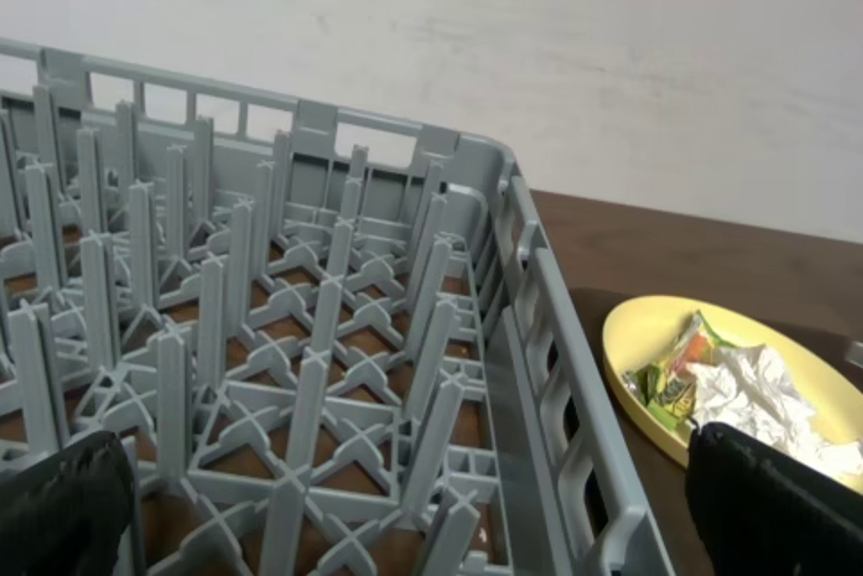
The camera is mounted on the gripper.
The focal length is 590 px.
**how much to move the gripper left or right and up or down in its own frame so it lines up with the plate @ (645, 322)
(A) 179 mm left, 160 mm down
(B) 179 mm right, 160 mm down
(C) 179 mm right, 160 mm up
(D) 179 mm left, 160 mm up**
(B)

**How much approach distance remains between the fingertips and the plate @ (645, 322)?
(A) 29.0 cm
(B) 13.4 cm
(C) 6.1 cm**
(A)

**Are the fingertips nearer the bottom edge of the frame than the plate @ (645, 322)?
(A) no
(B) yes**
(B)

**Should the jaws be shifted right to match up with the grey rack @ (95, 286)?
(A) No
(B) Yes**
(A)

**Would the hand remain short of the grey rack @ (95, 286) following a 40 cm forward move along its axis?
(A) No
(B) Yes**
(A)

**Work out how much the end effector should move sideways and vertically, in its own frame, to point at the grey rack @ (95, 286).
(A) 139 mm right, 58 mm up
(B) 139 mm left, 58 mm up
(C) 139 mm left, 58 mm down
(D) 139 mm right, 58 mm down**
(C)

